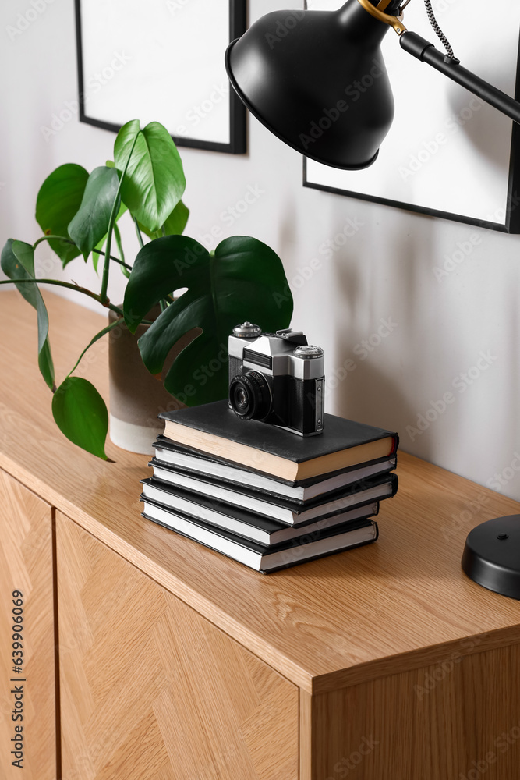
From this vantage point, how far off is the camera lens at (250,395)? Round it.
I'd say 123 cm.
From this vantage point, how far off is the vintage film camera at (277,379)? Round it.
I'd say 123 cm.
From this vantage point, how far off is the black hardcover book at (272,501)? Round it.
I'd say 119 cm.
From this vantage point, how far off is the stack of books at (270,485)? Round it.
I'd say 119 cm.
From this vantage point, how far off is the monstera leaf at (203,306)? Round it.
I'd say 138 cm.
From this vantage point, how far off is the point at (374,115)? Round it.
I'd say 120 cm.
